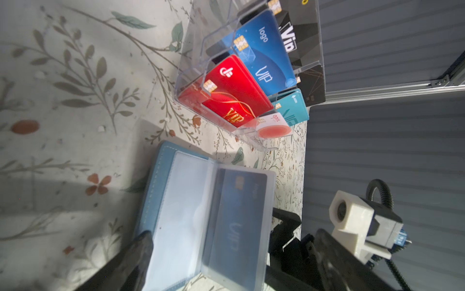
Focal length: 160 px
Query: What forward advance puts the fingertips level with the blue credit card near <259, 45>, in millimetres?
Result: 86 millimetres forward.
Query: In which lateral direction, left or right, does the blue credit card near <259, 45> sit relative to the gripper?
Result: Pretty sure it's right.
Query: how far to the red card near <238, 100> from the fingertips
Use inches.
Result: Estimated at 4.3 inches.
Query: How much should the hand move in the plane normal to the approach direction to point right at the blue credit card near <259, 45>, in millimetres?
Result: Go 23 millimetres right and 96 millimetres up.
